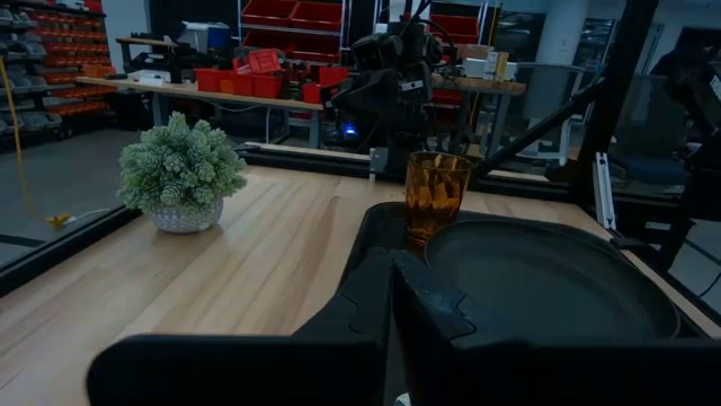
Input: Estimate depth: the spot at [697, 117].
a: 1.3 meters
b: 0.7 meters
c: 0.4 meters
d: 2.4 meters
Output: b
Input: Which has the larger depth value, the spot at [508, 157] or the spot at [597, 31]?
a: the spot at [508, 157]
b: the spot at [597, 31]
Output: b
Input: Compare the depth of the spot at [20, 186] and the spot at [104, 31]. Which is farther?
a: the spot at [104, 31]
b: the spot at [20, 186]
Output: a
Input: what depth is the spot at [100, 134] at
a: 7.9 meters
b: 4.1 meters
Output: b
